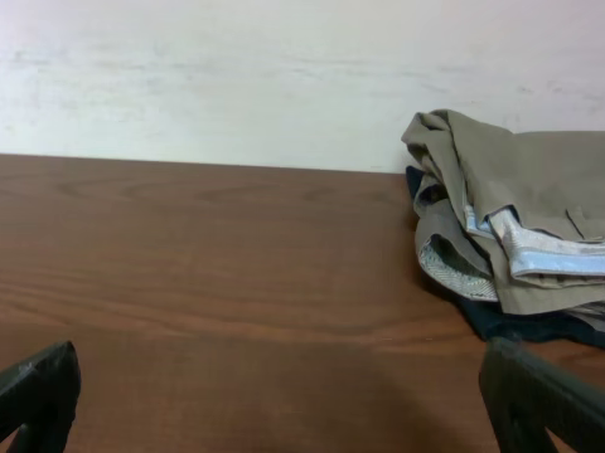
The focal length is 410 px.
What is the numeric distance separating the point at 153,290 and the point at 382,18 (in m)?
0.422

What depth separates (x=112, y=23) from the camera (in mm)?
520

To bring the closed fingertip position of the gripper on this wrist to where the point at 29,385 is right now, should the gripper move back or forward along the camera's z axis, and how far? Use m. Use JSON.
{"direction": "back", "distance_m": 0.021}

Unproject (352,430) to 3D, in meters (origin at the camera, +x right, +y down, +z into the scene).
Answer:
(0.032, 0.131, 0.264)

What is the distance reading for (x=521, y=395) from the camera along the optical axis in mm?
83

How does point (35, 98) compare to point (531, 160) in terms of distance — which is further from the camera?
point (35, 98)

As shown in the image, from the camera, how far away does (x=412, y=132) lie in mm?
480

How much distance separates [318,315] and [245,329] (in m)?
0.064

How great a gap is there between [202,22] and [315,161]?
244 mm

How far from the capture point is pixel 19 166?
22.97 inches

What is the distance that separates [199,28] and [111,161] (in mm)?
244

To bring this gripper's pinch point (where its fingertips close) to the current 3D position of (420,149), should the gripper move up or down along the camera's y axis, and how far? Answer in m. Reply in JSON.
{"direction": "up", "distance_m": 0.122}

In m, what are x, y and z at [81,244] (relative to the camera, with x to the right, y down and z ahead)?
(-0.236, 0.020, 0.421)

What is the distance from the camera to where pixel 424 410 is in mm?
280

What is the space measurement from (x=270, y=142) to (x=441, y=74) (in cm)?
24.8

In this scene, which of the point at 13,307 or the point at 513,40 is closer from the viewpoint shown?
the point at 13,307

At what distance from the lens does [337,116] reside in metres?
0.577

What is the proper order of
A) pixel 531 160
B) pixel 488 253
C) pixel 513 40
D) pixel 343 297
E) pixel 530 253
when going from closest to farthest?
pixel 530 253 < pixel 488 253 < pixel 343 297 < pixel 531 160 < pixel 513 40

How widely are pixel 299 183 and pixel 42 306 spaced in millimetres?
350

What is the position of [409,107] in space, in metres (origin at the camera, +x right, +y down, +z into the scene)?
(0.145, -0.163, 0.569)

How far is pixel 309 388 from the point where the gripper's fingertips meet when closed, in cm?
21.0

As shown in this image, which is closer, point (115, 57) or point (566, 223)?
point (566, 223)

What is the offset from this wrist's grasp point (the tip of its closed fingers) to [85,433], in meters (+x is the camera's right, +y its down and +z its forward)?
(-0.130, 0.096, 0.152)

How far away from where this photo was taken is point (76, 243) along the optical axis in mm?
423

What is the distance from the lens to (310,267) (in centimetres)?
41.0

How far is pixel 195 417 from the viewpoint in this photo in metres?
0.263

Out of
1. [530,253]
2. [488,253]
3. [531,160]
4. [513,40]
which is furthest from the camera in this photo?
[513,40]
